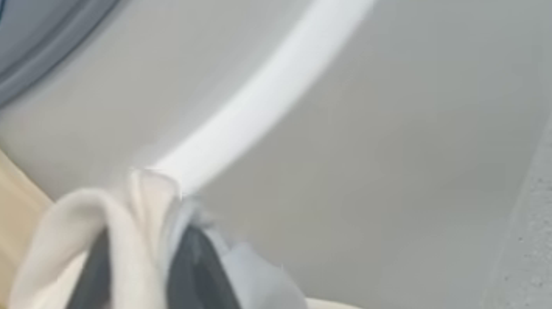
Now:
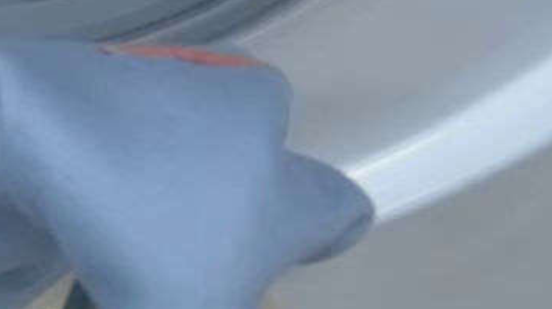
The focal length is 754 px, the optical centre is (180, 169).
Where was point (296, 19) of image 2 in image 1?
[71, 77]
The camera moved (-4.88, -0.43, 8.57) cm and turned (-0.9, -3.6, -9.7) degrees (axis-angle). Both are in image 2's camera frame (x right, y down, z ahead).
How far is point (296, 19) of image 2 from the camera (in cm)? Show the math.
In image 1: (71, 77)
Lens distortion: small
Corrected for the turn = (71, 77) rotated by (0.9, 3.6, 9.7) degrees = (137, 53)
Shift in x = 137 − 296 = -159 px
Pixels from centre = 137 − 180 = -43 px
Depth = (focal length × move right − pixels from centre × move ahead) / shift = (754 × (-4.88) − (-43) × 8.57) / (-159) = (-3679.52 − (-368.51)) / (-159) = -3311.01 / (-159) = 20.8 cm
